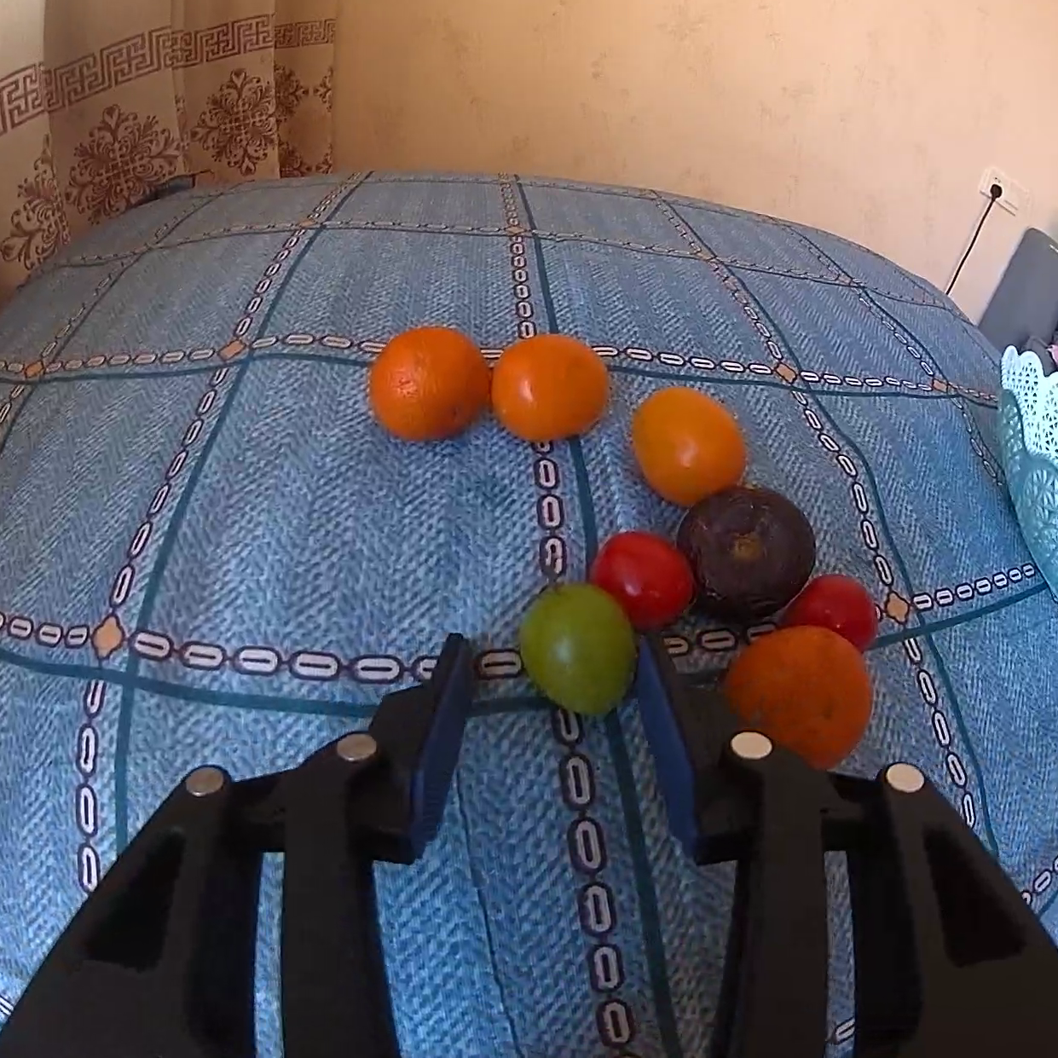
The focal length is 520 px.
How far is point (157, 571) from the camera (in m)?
0.118
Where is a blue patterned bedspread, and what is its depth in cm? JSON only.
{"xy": [158, 547], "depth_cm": 12.2}
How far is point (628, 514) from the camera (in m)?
0.163
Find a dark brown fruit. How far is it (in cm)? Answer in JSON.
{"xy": [746, 544], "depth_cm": 13.7}
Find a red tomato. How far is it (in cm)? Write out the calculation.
Location: (637, 567)
Edge pixels: (609, 538), (680, 613)
Apparent span = sqrt((680 - 609)**2 + (613 - 538)**2) = 103 px
Physical span ~ 2.7 cm
Depth = focal length * physical span / apparent span = 520 * 2.7 / 103 = 13.6 cm
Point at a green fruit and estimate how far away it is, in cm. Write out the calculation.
Location: (575, 633)
Edge pixels: (578, 583), (578, 712)
Apparent span = 712 - 583 = 129 px
Physical span ~ 3.0 cm
Depth = focal length * physical span / apparent span = 520 * 3.0 / 129 = 12.1 cm
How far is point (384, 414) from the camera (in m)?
0.153
